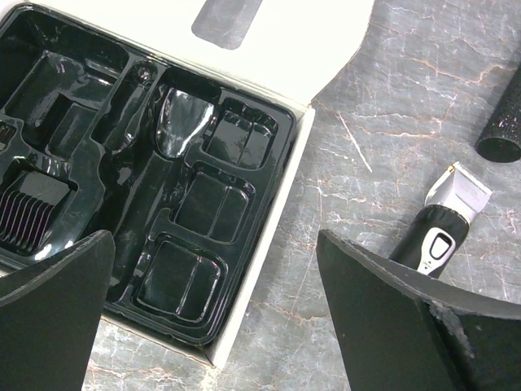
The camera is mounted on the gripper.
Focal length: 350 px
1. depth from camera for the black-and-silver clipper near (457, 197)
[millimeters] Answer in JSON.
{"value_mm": 299}
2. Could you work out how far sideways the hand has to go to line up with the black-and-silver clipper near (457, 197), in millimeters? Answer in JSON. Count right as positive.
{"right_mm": 207}
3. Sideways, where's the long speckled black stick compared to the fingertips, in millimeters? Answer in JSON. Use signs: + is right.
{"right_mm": 287}
